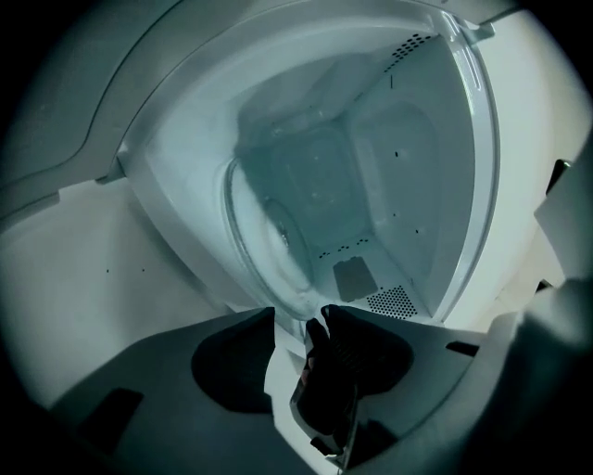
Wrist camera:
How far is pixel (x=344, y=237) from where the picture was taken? 35.4 centimeters.
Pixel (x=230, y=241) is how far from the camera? 11.2 centimeters.
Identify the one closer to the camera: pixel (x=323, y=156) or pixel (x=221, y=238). Pixel (x=221, y=238).
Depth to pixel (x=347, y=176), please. 28.6 centimeters.
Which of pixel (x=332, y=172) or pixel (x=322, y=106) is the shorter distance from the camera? Pixel (x=322, y=106).
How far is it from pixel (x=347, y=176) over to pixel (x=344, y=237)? 15.0 centimeters.
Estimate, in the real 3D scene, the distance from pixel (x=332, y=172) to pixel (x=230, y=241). 25.8 centimeters.
